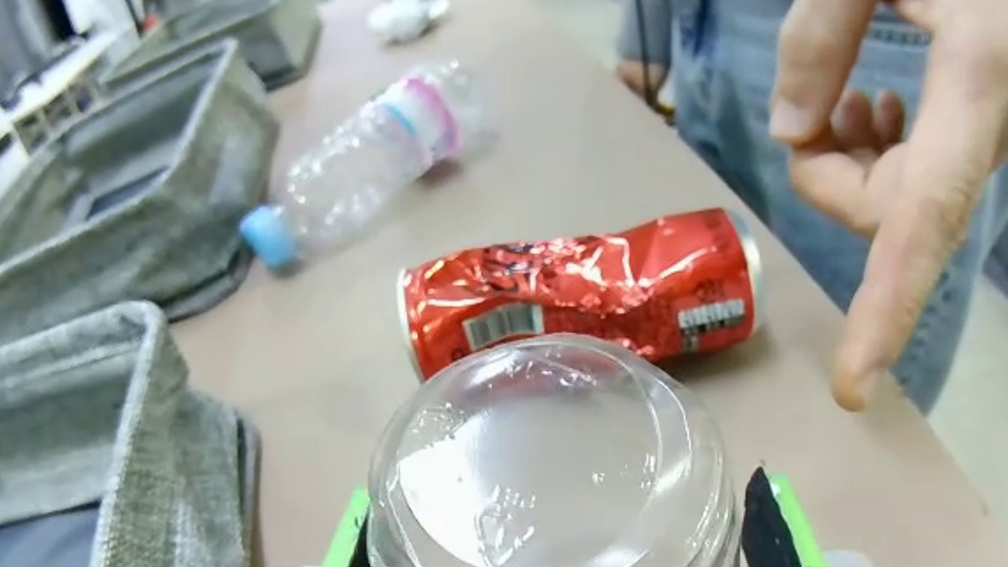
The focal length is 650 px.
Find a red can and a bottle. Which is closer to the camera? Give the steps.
Red can: pixel (667, 287), depth ≈ 21.1 cm
Bottle: pixel (423, 120), depth ≈ 35.9 cm
Comparison: 21.1 < 35.9
Answer: red can
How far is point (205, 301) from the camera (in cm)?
33.6
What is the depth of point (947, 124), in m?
0.119
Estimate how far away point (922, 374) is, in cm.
46.5
